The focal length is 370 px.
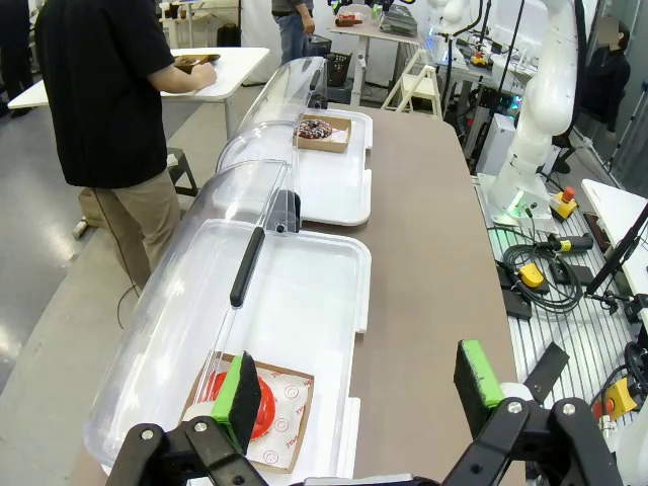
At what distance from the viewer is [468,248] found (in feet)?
2.188

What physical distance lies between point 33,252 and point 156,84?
5.378 ft

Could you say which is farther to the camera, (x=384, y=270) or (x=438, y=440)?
(x=384, y=270)

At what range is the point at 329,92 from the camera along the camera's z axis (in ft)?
7.530

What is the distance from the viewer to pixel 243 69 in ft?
4.120

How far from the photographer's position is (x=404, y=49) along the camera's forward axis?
2.439m

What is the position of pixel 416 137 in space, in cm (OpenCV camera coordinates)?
(25.5, -29.9, 94.3)

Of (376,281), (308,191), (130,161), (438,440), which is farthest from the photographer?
(130,161)

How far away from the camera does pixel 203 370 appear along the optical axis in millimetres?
295

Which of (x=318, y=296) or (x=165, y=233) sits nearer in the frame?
(x=318, y=296)

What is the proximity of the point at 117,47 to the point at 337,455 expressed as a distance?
2.851 ft

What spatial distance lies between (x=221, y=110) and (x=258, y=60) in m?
1.701

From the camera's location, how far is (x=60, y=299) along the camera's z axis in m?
1.492

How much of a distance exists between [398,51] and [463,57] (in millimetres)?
804

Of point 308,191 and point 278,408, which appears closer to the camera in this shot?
point 278,408

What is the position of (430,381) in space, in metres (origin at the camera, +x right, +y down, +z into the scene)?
(0.152, 0.188, 0.478)

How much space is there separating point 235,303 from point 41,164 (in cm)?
299.5

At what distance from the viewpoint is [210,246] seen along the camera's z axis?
394 millimetres

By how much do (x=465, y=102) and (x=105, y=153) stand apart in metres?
2.198

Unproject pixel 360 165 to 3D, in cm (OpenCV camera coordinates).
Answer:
(8.6, -18.4, 80.6)

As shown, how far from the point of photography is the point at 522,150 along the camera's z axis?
33.60 inches

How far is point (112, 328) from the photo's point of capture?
143.0 centimetres

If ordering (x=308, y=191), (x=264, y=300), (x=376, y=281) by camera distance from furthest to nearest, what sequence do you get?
(x=308, y=191)
(x=376, y=281)
(x=264, y=300)
